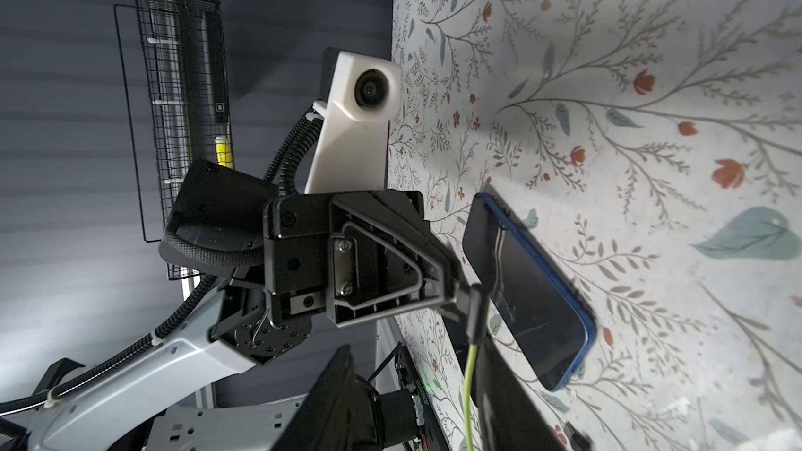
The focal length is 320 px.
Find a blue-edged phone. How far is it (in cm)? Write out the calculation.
Pixel: (548, 320)
Edge pixels: (474, 198), (576, 365)
Apparent size = √((576 − 474)² + (365 − 198)²) = 196 px
True size ≈ 14.4 cm
Depth = focal length × true size ÷ apparent size = 320 × 14.4 ÷ 196 = 23.5 cm
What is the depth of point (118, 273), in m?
0.572
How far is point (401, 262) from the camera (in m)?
0.143
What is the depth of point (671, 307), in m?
0.152
